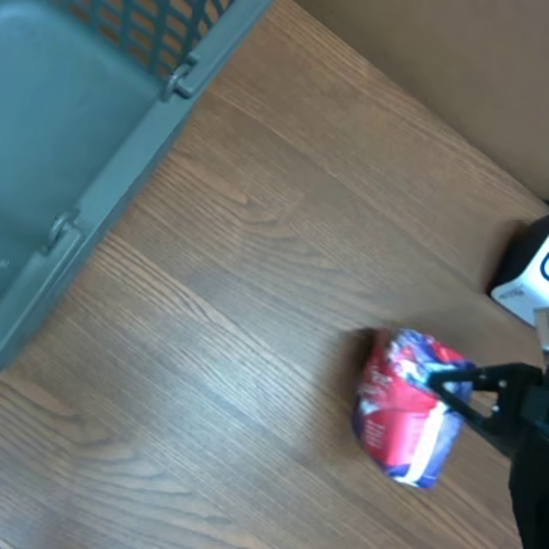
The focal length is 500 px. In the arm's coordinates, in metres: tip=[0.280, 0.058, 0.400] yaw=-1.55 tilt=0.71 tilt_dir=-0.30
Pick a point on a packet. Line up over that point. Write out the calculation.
Packet: pixel (409, 403)
Going straight down, the gripper lands at: (130, 393)
Error right in the picture ≈ 0.243 m
Error up in the picture ≈ -0.004 m
Picture right, in the arm's axes = (cos(yaw), sin(yaw)) = (cos(-1.55), sin(-1.55)) = (0.021, -1.000)
Picture up, in the arm's axes = (-sin(yaw), cos(yaw)) = (1.000, 0.021)
Move = error right * picture right + error up * picture up = 0.243 * (0.021, -1.000) + (-0.004) * (1.000, 0.021) = (0.001, -0.243) m
New position = tip + move = (0.280, 0.058) + (0.001, -0.243) = (0.281, -0.185) m
Distance to move = sqrt(0.001^2 + (-0.243)^2) = 0.243 m
Already lined up (within 0.02 m)? 0.243 >= 0.02, so no
